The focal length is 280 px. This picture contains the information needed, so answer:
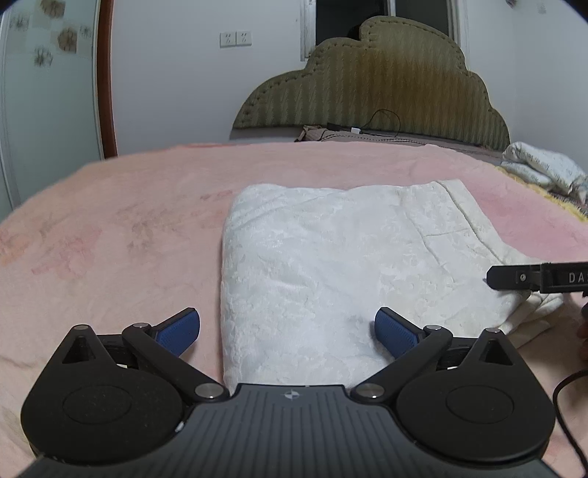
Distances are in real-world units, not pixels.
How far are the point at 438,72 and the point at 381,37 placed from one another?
41.5 cm

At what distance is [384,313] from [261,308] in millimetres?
65

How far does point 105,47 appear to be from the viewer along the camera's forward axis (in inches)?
35.07

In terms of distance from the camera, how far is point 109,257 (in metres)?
0.211

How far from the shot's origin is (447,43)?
1.128m

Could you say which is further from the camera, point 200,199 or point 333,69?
point 333,69

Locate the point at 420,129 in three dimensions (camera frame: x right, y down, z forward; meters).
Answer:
(0.744, -0.675, 1.372)

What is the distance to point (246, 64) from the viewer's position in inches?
44.98

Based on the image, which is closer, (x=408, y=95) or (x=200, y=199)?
(x=200, y=199)

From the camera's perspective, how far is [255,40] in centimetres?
109.1

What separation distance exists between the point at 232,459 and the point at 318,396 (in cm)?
2.7

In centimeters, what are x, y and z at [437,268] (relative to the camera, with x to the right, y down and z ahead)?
(10.9, 1.7, 18.6)

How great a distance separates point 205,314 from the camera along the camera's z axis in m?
0.175

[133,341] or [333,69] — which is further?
[333,69]

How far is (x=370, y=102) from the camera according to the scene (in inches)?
50.09

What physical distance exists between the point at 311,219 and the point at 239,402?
0.525 feet

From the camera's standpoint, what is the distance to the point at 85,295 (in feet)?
0.539
